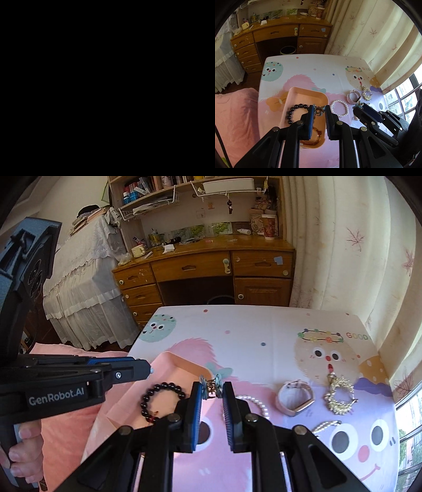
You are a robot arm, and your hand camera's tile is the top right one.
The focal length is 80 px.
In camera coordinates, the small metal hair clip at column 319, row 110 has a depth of 128 mm.
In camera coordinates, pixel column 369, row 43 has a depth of 394 mm.
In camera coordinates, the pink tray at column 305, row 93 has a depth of 275 mm.
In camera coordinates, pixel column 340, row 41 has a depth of 609 mm.
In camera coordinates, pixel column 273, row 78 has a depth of 295 mm.
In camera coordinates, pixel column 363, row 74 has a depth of 425 mm.
